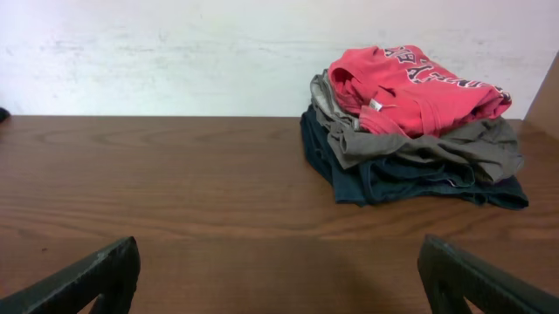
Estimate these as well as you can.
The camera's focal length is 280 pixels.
| range to the red fabric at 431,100 from gripper tips | 322 mm |
| the grey garment at 480,145 horizontal side vs hand | right |
| axial distance tip to the grey garment at 480,145 | 260 mm |
